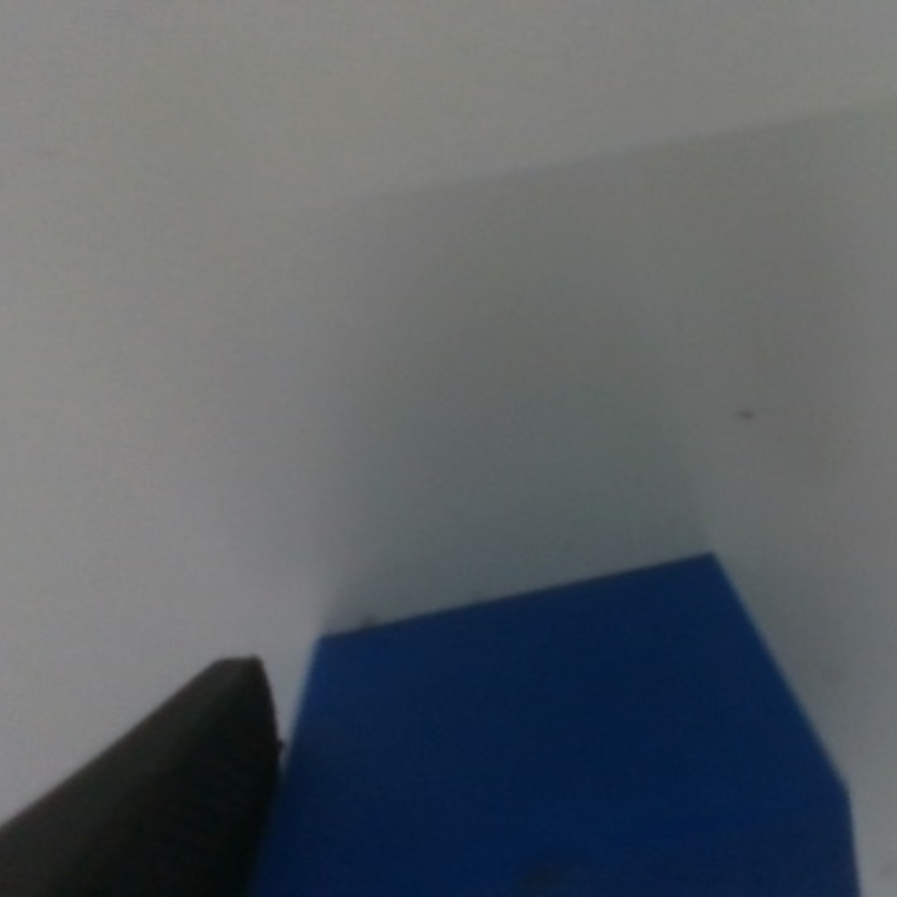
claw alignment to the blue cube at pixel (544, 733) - 8 millimetres to the left; 0 millimetres up
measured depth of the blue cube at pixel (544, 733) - 120 millimetres
